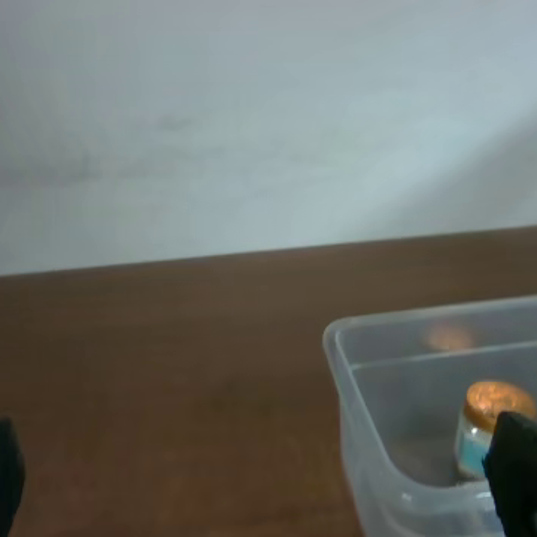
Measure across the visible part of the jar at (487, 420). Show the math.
Actual size ≈ 5.9 cm
Endpoints: (455, 458), (516, 386)
Size in pixels = √((516 − 455)² + (458 − 386)²) = 94 px
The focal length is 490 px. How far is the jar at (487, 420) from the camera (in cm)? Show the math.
Depth = focal length × actual size ÷ size in pixels = 490 × 5.9 ÷ 94 = 30.8 cm
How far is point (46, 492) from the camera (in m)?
0.314
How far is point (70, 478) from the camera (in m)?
0.325
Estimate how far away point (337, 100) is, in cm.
56.8
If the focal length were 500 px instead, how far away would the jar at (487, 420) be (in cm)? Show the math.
Depth = focal length × actual size ÷ size in pixels = 500 × 5.9 ÷ 94 = 31.4 cm
